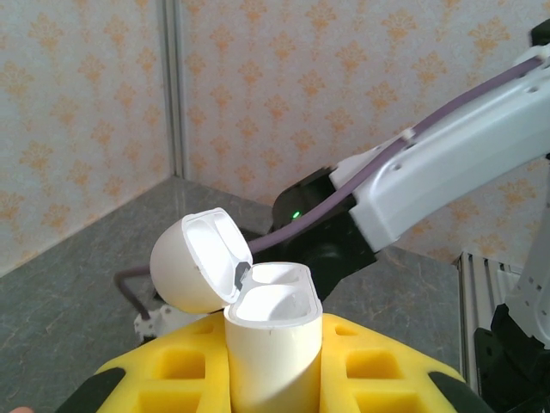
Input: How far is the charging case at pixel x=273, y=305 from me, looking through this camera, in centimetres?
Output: roughly 7.1 cm
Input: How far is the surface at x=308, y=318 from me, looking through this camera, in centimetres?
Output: roughly 6.7 cm
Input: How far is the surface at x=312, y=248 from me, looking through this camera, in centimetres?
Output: roughly 23.3 cm
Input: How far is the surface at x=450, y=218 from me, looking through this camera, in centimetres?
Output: roughly 69.0 cm
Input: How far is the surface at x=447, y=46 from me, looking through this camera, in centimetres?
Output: roughly 56.6 cm
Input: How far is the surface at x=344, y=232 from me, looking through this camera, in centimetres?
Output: roughly 23.2 cm
